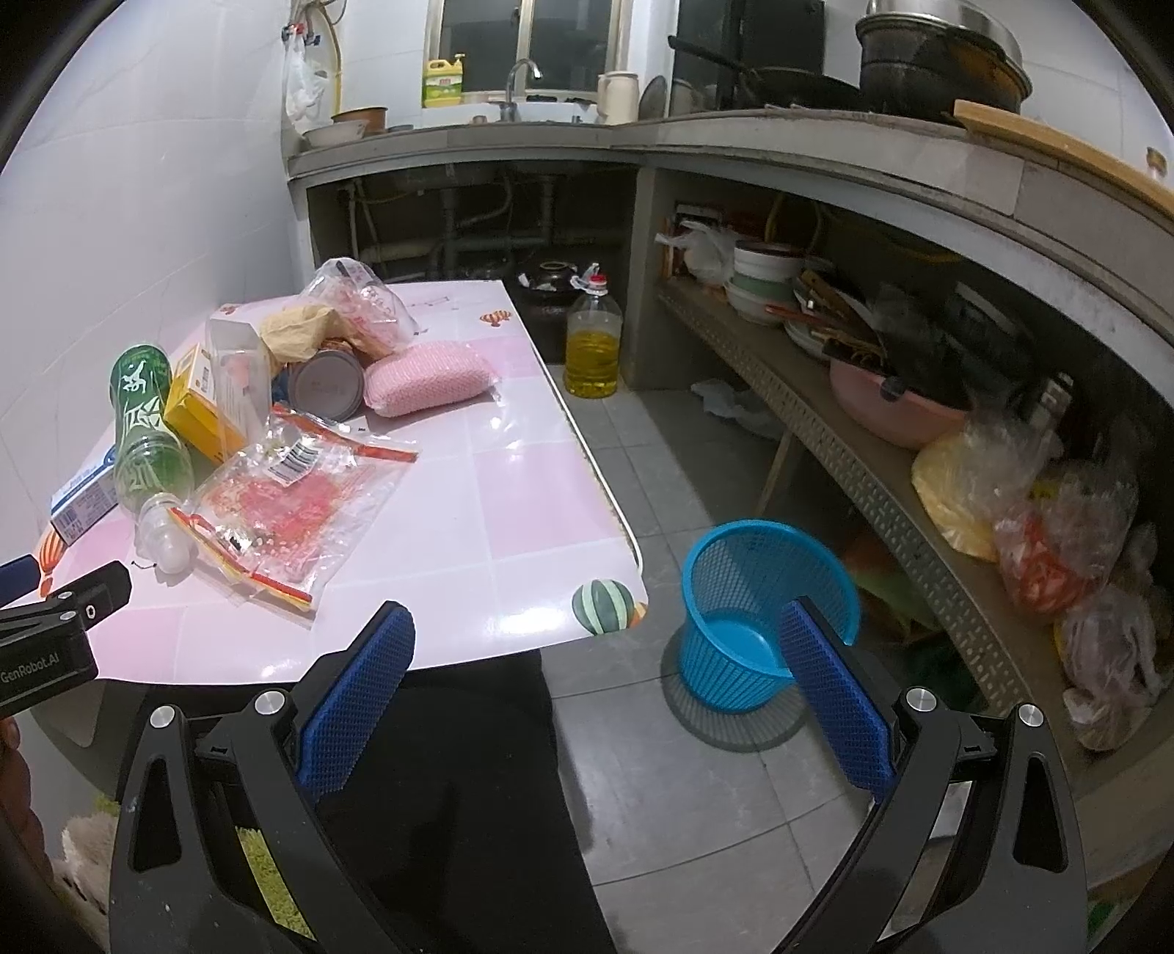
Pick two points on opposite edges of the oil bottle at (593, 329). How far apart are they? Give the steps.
True size ~ 14.6 cm
Opposite edges: (566, 328), (621, 332)
Apparent size = sqrt((621 - 566)**2 + (332 - 328)**2) = 55 px
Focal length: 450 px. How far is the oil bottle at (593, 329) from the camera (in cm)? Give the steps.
Depth = focal length * true size / apparent size = 450 * 14.6 / 55 = 119.5 cm
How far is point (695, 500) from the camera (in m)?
0.97
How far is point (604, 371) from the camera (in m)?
1.23
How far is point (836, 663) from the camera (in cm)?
7.7
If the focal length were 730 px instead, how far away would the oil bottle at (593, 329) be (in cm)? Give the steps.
Depth = focal length * true size / apparent size = 730 * 14.6 / 55 = 193.8 cm
